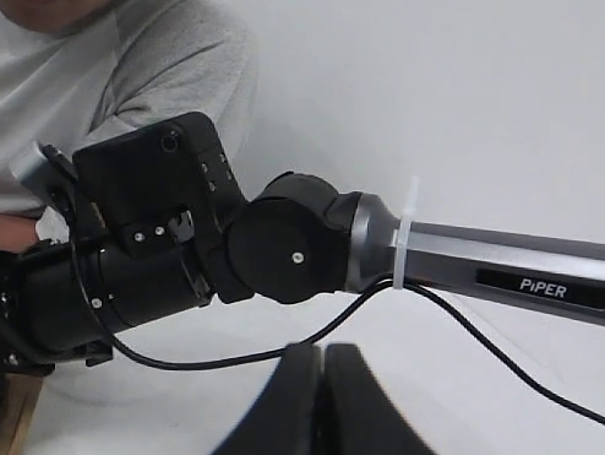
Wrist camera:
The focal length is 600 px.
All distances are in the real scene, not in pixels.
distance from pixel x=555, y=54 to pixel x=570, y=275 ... 51 centimetres
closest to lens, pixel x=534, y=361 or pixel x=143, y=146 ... pixel x=143, y=146
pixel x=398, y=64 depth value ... 85 centimetres
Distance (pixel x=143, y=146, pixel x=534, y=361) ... 66 centimetres
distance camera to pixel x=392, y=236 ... 32 centimetres
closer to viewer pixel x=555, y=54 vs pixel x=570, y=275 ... pixel x=570, y=275
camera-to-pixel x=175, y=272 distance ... 34 centimetres
